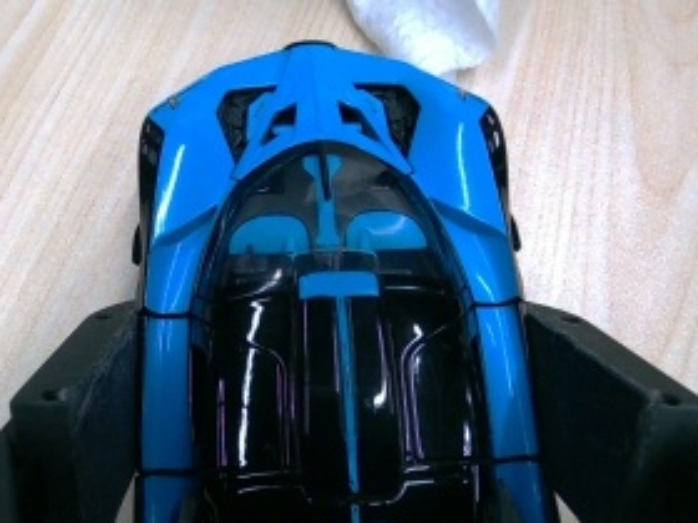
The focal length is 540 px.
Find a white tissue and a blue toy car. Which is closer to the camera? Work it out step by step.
White tissue: at (437, 33), depth ≈ 13.4 cm
Blue toy car: at (337, 479), depth ≈ 6.6 cm
Compare the depths: 6.6 < 13.4
Closer: blue toy car
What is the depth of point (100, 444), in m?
0.066
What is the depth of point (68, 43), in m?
0.136
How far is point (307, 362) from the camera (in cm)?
7.0
